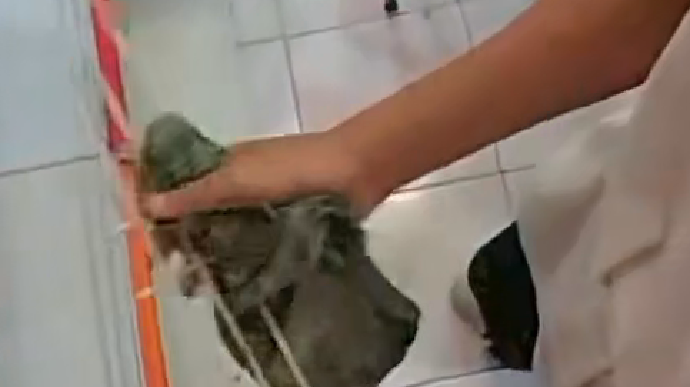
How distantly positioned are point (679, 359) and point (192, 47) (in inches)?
47.76

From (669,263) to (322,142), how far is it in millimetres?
223

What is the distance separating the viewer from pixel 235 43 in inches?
61.98

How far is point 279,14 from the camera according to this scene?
5.243 feet

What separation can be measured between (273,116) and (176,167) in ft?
3.285

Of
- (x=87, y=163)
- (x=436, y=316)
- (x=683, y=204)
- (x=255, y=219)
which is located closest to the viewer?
(x=683, y=204)

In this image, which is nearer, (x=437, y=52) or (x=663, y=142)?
(x=663, y=142)

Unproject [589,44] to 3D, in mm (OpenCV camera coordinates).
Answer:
(138, -84, 556)

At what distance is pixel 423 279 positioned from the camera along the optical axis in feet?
5.764

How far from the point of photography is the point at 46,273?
3.783 feet

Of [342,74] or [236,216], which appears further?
[342,74]

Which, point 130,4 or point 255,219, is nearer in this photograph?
point 255,219

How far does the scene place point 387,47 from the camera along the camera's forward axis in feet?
5.279

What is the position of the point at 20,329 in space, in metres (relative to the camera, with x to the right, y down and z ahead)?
(-0.365, 0.153, 1.145)

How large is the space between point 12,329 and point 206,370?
0.284m

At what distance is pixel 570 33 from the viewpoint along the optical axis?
0.554m

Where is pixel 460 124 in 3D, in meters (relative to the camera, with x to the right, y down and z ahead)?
(0.067, -0.040, 0.577)

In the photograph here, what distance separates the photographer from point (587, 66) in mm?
561

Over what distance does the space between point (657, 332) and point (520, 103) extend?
0.174 m

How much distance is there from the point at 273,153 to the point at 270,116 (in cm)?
100.1

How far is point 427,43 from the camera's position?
161.0 centimetres

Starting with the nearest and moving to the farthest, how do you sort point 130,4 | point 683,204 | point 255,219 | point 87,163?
1. point 683,204
2. point 255,219
3. point 87,163
4. point 130,4

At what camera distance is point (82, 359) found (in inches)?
46.22
